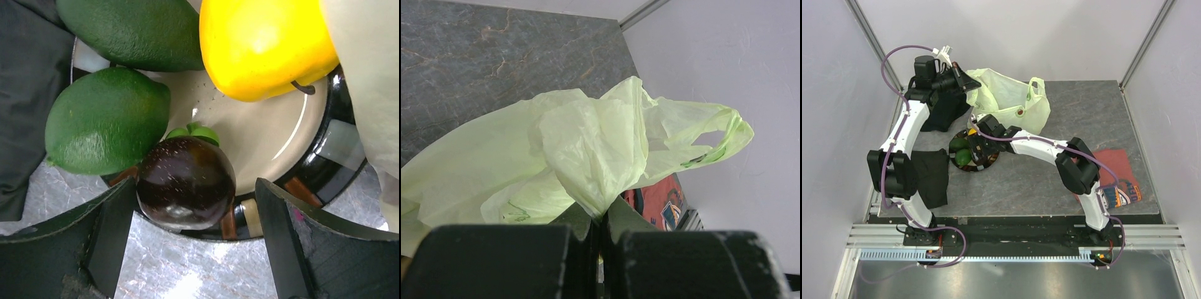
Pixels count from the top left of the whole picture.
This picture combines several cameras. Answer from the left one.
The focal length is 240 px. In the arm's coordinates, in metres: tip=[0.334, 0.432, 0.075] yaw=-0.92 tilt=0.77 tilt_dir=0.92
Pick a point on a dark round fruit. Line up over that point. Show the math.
Dark round fruit: pixel (186, 182)
Where the gripper would land: (195, 184)
Error right in the picture ≈ -0.003 m
Error up in the picture ≈ 0.003 m
Picture right, in the arm's axes = (cos(yaw), sin(yaw)) = (cos(-0.92), sin(-0.92)) = (0.606, -0.796)
Picture up, in the arm's axes = (-sin(yaw), cos(yaw)) = (0.796, 0.606)
Move = error right × picture right + error up × picture up = -0.003 × (0.606, -0.796) + 0.003 × (0.796, 0.606) = (0.001, 0.004) m
Target = tip + move = (0.334, 0.432) + (0.001, 0.004) = (0.335, 0.436) m
Distance to move = √(0.001² + 0.004²) = 0.004 m
Lined up before moving (within 0.02 m)? 0.004 < 0.02, so yes
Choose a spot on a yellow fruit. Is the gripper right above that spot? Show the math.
Yellow fruit: pixel (264, 44)
Where the gripper would land: (195, 184)
Error right in the picture ≈ 0.040 m
Error up in the picture ≈ 0.072 m
Picture right, in the arm's axes = (cos(yaw), sin(yaw)) = (cos(-0.92), sin(-0.92)) = (0.606, -0.796)
Picture up, in the arm's axes = (-sin(yaw), cos(yaw)) = (0.796, 0.606)
Move = error right × picture right + error up × picture up = 0.040 × (0.606, -0.796) + 0.072 × (0.796, 0.606) = (0.082, 0.012) m
Target = tip + move = (0.334, 0.432) + (0.082, 0.012) = (0.416, 0.444) m
Distance to move = √(0.082² + 0.012²) = 0.083 m
Lined up (within 0.02 m)? 0.083 ≥ 0.02, so no
